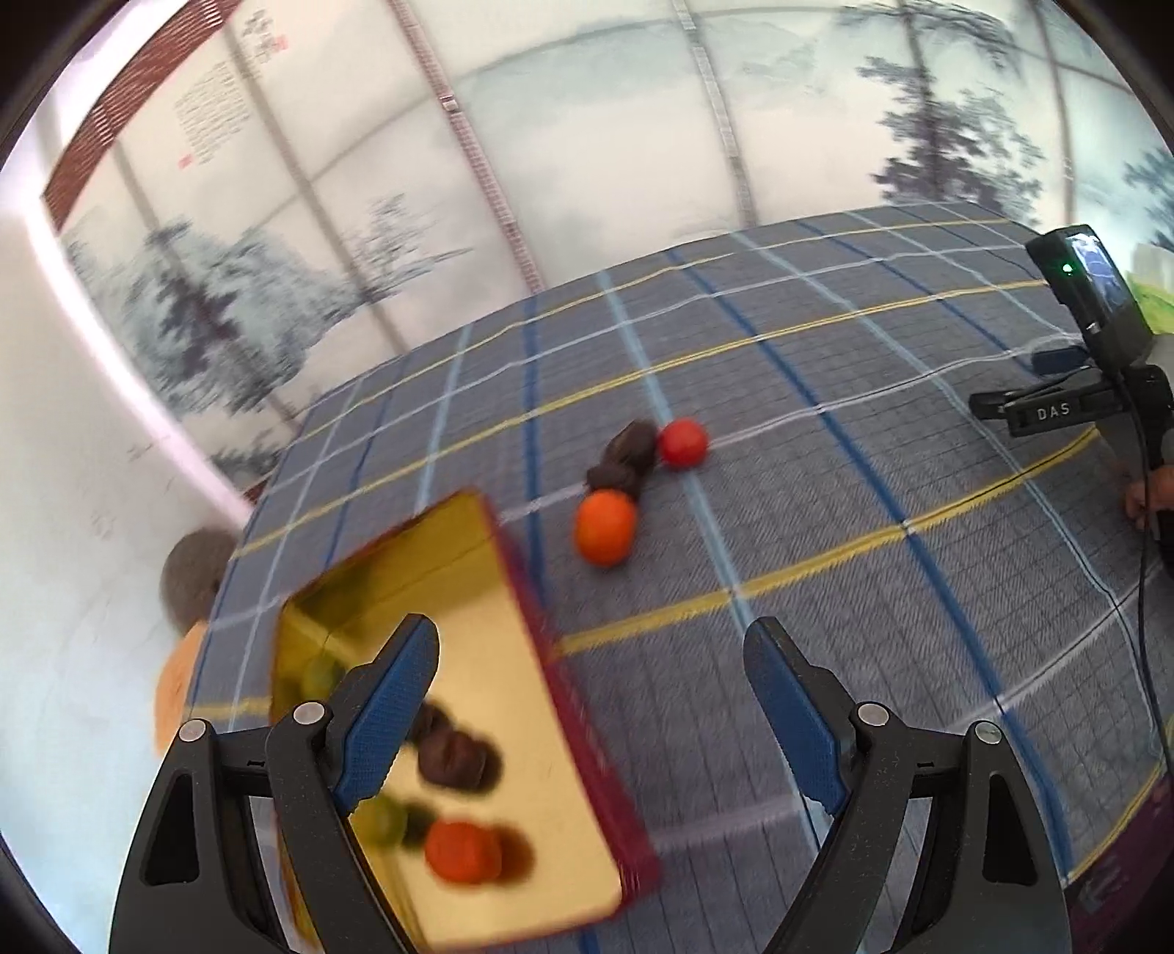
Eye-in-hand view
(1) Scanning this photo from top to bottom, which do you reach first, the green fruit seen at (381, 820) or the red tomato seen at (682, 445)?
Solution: the red tomato
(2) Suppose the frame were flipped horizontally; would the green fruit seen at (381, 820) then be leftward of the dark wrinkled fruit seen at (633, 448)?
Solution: no
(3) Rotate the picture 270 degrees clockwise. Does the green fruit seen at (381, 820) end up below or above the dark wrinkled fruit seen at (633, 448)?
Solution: below
